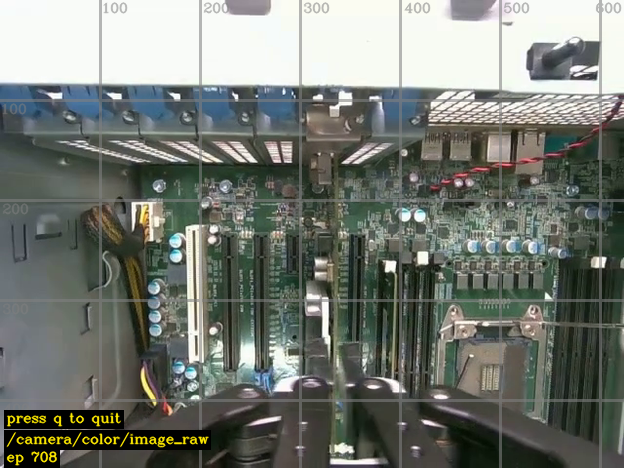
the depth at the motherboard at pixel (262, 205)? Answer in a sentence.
It's about 24.7 centimeters away.

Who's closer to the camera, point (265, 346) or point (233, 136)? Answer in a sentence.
Point (233, 136) is closer.

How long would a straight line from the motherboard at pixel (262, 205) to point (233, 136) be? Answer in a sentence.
It's about 10.8 centimeters.

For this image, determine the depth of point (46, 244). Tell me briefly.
About 15.9 centimeters from the camera.

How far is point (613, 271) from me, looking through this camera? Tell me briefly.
25.8 centimeters.

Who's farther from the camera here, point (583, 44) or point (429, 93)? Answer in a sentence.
Point (429, 93) lies farther out.

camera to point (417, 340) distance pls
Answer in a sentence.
It's about 25.7 centimeters away.

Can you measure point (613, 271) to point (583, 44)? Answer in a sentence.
I get 22.7 centimeters.

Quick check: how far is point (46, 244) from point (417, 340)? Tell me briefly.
About 21.8 centimeters.

